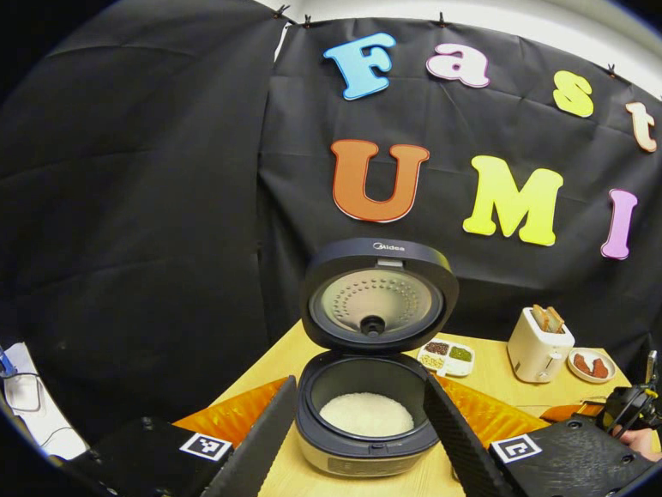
The rice cooker @ (367, 406) to pixel (180, 246), how far? Reply in plain English. -> The straight-line distance between the rice cooker @ (367, 406) and pixel (180, 246) is 65.7 centimetres.
Depth to pixel (262, 421), please. Reply in plain English. -> The camera is separated from pixel (262, 421) by 9.0 centimetres.
Estimate the distance from the camera to the rice cooker @ (367, 406). Reply in plain English. -> The range from the camera to the rice cooker @ (367, 406) is 42.7 centimetres.
